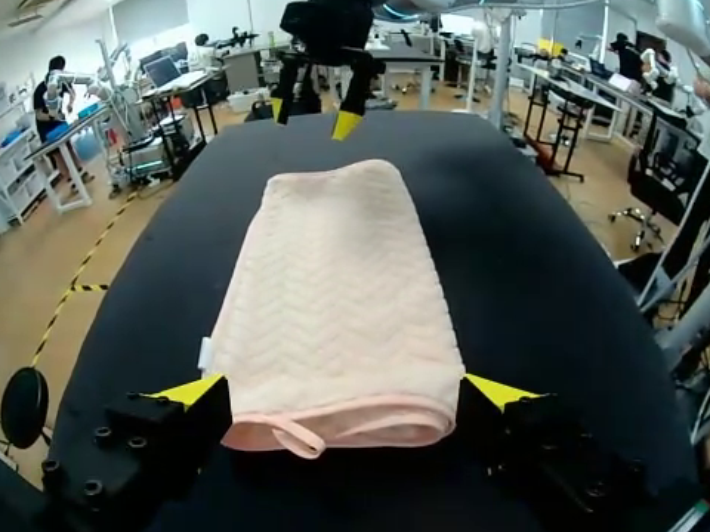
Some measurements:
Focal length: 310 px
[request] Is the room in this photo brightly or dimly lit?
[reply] The room is brightly lit.
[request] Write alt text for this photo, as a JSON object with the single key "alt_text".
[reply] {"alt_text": "A pale pink textured cloth lies on a black table between robot grippers with yellow tips, in a busy lab-like room."}
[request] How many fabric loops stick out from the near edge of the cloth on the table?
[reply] One loop
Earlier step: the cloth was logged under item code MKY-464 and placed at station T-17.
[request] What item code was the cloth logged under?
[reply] The cloth was logged under item code MKY-464.
[request] For my depth test, please say which of the towel near <333, 296> and the point at <416, 170> is the farther object.
[reply] The point at <416, 170>.
